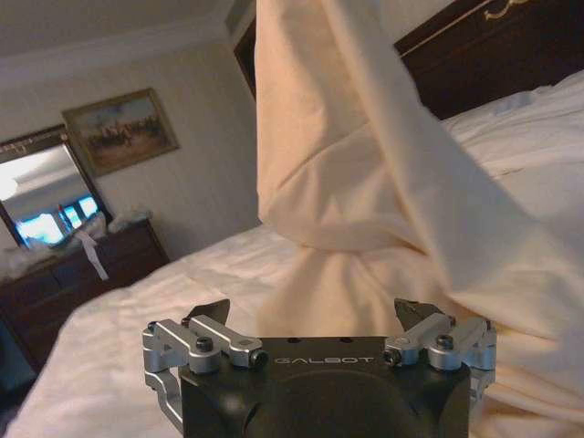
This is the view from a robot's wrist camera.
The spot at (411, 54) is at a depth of 203cm.
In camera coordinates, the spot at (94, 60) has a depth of 322cm.
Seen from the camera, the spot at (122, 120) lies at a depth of 331cm.
